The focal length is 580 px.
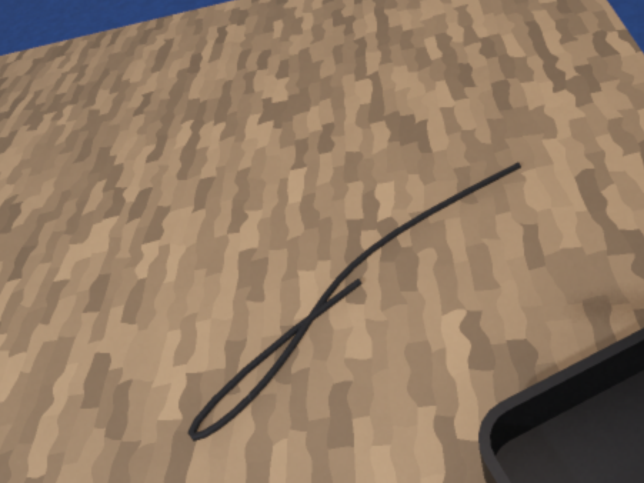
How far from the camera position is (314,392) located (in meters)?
0.40

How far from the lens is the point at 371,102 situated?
0.60 meters

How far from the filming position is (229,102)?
675 mm

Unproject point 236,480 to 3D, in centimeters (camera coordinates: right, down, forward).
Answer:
(-5.3, 15.0, 37.0)

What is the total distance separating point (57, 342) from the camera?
1.615ft

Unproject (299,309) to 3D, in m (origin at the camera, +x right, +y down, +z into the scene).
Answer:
(-0.017, 0.052, 0.447)

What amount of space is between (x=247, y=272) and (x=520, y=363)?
230mm

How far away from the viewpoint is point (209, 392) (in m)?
0.42

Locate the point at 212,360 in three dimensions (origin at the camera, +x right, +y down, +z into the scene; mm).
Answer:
(-81, 88, 437)

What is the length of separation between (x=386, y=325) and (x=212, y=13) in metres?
0.62

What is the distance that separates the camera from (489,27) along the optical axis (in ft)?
2.10

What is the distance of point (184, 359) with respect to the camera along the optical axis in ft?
1.46

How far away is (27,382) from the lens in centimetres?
47.2

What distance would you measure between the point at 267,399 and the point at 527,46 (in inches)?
17.57

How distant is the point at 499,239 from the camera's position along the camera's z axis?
44.0 cm
